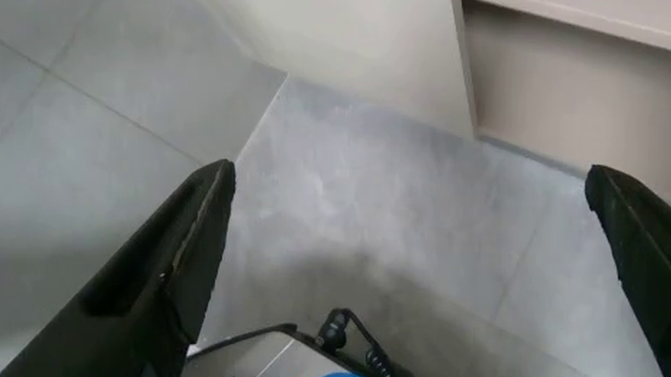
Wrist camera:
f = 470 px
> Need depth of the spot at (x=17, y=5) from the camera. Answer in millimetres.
530 millimeters.
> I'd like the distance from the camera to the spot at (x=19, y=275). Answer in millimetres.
644 millimeters.
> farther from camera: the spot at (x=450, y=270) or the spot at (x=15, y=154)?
The spot at (x=450, y=270).
